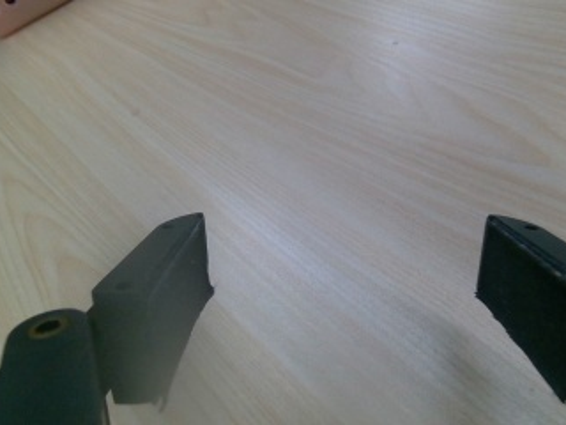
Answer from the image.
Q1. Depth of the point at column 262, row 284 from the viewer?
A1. It's roughly 153 millimetres from the lens.

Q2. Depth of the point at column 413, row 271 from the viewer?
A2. It's roughly 141 millimetres from the lens.

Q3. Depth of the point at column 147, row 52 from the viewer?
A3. It's roughly 281 millimetres from the lens.

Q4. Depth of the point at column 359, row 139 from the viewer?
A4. It's roughly 186 millimetres from the lens.

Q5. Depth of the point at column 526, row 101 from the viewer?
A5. It's roughly 175 millimetres from the lens.

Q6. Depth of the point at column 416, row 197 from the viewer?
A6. It's roughly 159 millimetres from the lens.

